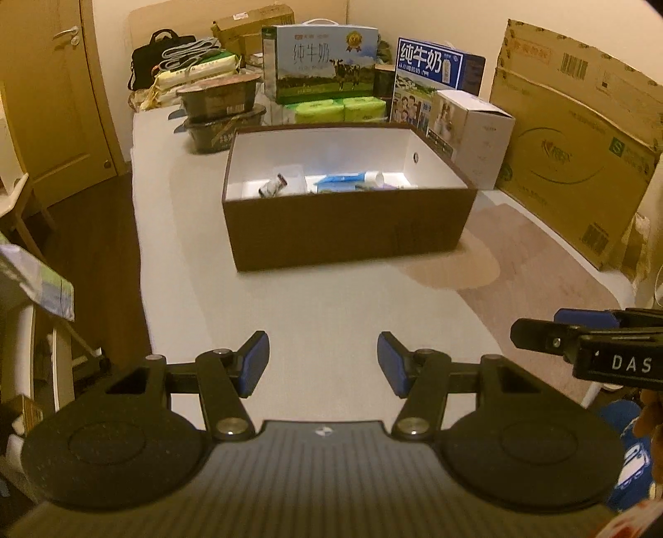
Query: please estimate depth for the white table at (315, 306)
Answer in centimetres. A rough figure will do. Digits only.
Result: 39
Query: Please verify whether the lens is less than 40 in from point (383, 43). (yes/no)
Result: No.
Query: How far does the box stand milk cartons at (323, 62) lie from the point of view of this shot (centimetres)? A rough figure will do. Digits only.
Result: 64
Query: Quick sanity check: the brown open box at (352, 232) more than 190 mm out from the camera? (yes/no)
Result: Yes.
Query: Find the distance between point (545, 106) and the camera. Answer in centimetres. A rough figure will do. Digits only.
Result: 43
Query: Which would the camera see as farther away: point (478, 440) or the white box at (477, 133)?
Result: white box at (477, 133)
